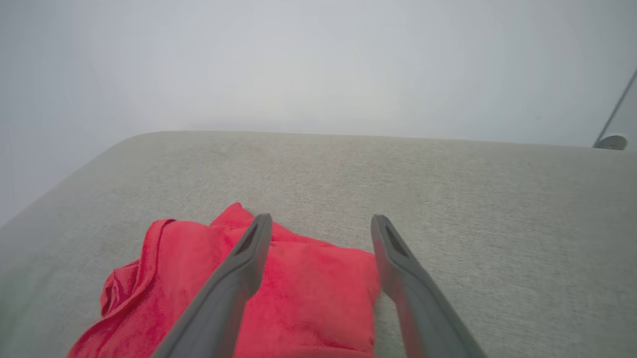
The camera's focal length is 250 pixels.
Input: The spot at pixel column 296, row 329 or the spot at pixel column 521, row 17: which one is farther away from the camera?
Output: spot at pixel column 521, row 17
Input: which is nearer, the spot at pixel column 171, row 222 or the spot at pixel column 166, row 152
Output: spot at pixel column 171, row 222
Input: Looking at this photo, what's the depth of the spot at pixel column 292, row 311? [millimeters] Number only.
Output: 143
